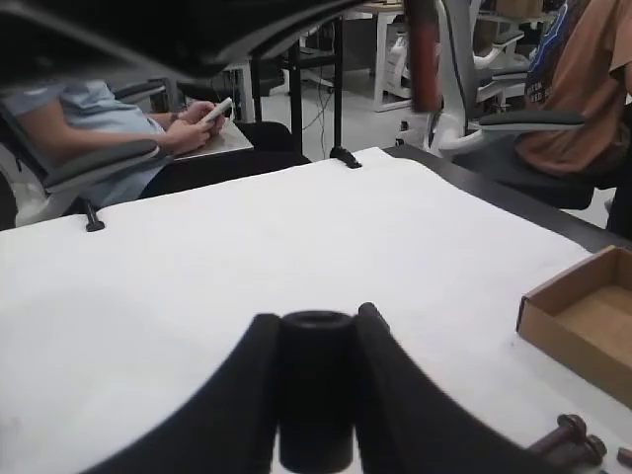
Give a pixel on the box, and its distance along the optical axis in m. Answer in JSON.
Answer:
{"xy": [584, 311], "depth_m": 0.472}

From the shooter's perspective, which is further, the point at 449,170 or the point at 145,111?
the point at 145,111

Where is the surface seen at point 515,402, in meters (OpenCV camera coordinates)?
(0.155, 0.145, 0.380)

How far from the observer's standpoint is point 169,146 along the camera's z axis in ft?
3.90

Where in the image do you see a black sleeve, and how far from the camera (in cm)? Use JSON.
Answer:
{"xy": [316, 390], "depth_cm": 10.3}

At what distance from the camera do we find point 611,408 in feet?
1.23

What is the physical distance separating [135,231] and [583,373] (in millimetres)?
518

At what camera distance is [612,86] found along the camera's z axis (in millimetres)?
1266

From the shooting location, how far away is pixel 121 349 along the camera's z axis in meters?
0.44

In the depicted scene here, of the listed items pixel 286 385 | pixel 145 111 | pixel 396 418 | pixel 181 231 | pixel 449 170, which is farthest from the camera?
pixel 145 111

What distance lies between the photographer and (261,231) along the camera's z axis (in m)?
0.63

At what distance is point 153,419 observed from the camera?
0.37 meters

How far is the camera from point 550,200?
4.831ft

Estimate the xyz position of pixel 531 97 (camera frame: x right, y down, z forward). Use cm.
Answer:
(66.8, -36.7, 152.1)

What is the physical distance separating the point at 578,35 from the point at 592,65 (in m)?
0.09

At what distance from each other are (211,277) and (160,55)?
0.41 metres

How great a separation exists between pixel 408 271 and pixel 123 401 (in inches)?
12.15

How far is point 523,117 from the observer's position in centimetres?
129.4

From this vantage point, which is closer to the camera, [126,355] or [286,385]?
[286,385]
